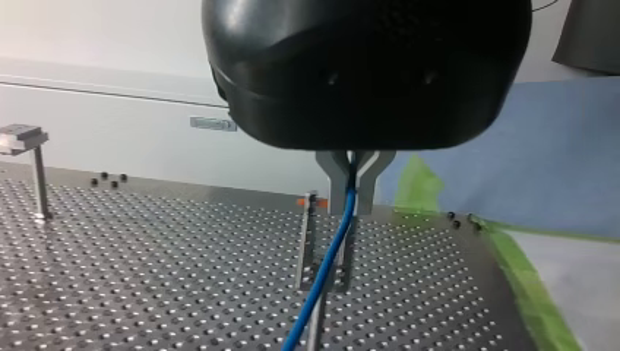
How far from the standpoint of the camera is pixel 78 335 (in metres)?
0.365

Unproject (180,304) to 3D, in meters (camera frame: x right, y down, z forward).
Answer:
(-0.124, 0.107, 0.411)

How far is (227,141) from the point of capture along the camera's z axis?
1.128 metres

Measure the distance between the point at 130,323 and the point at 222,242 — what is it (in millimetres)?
161

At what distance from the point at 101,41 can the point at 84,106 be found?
0.266 meters

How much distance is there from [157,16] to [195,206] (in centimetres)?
86.3

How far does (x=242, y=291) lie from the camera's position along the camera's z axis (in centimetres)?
43.8

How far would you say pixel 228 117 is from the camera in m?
1.109

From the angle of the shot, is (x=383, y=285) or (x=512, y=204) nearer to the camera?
(x=383, y=285)

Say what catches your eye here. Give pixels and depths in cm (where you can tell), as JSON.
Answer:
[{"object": "post", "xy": [306, 242], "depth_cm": 25.8}, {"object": "table", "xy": [146, 293], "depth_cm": 42.1}, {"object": "cable", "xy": [326, 266]}]

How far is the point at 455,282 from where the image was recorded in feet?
1.621

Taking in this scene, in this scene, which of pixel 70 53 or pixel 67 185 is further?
pixel 70 53

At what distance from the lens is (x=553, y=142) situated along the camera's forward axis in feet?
3.006

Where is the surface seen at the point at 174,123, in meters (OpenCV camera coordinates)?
(-0.354, -0.166, 1.123)

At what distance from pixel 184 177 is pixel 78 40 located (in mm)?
529

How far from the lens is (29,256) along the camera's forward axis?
45.9 cm

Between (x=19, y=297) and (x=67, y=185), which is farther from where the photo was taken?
(x=67, y=185)

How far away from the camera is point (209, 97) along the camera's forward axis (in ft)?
3.661
